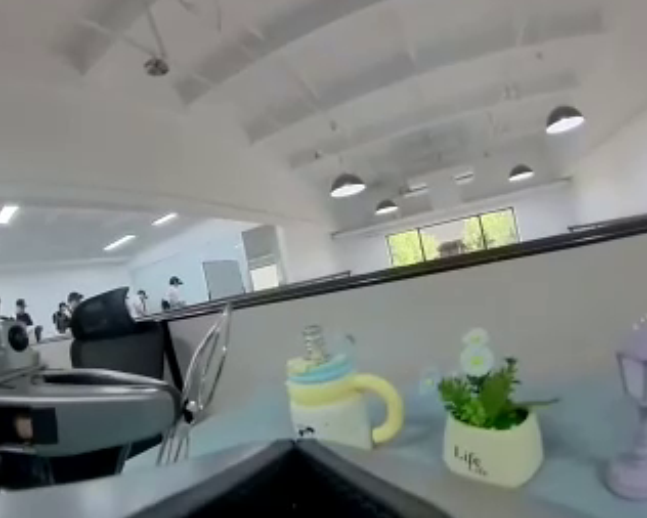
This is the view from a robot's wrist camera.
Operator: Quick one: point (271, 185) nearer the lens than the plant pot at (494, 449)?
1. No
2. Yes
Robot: 1.
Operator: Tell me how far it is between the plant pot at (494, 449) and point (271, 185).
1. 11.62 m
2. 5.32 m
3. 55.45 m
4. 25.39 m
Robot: 2.
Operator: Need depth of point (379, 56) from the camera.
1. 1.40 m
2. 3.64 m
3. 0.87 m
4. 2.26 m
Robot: 2.
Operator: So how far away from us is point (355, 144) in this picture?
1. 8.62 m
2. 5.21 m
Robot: 2.
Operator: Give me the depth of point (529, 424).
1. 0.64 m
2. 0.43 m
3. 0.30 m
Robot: 3.
